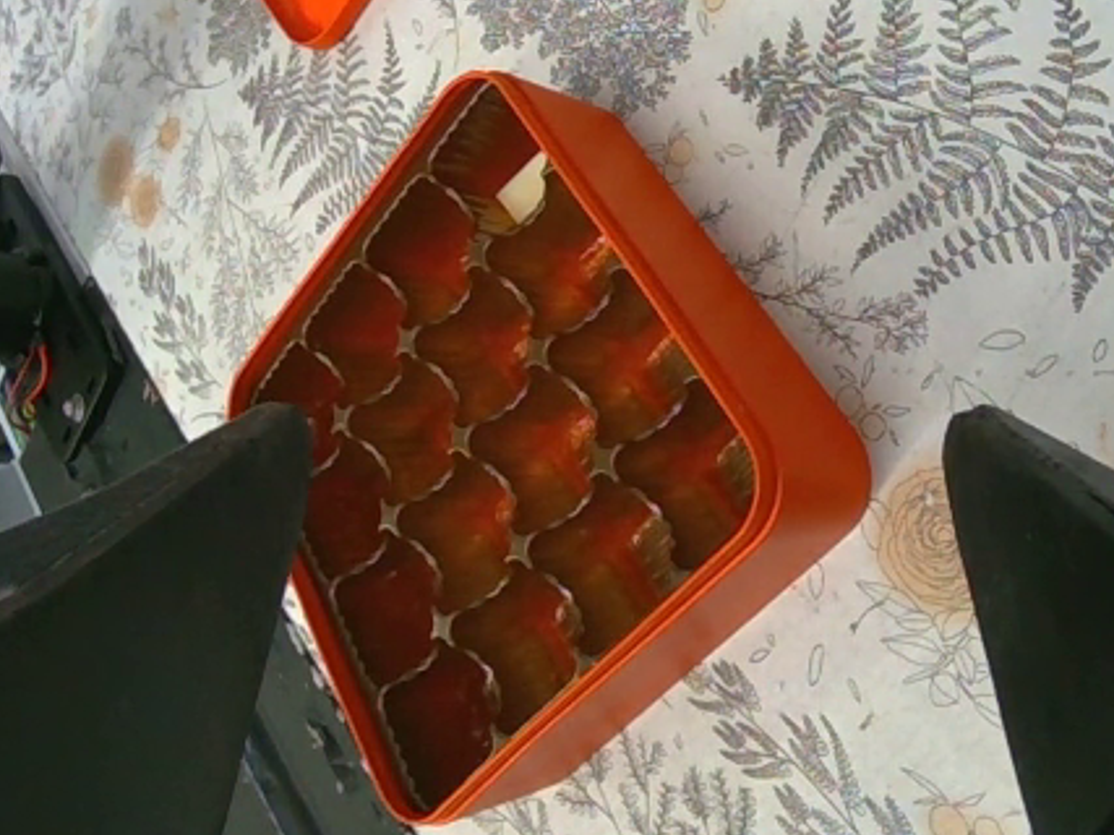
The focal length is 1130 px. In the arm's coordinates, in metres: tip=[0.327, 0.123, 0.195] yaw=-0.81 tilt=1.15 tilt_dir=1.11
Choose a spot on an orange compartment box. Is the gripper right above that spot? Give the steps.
Orange compartment box: at (593, 455)
Where the gripper would land: (1070, 451)
Error right in the image ≈ -0.129 m
Error up in the image ≈ 0.000 m
Image right, in the arm's axes = (cos(yaw), sin(yaw)) = (cos(-0.81), sin(-0.81)) = (0.689, -0.724)
Image up, in the arm's axes = (-sin(yaw), cos(yaw)) = (0.724, 0.689)
Move = error right × image right + error up × image up = -0.129 × (0.689, -0.724) + 0.000 × (0.724, 0.689) = (-0.089, 0.093) m
Goal = tip + move = (0.327, 0.123) + (-0.089, 0.093) = (0.238, 0.216) m
Length of the move = √((-0.089)² + 0.093²) = 0.129 m
Lined up (within 0.02 m)? 0.129 ≥ 0.02, so no
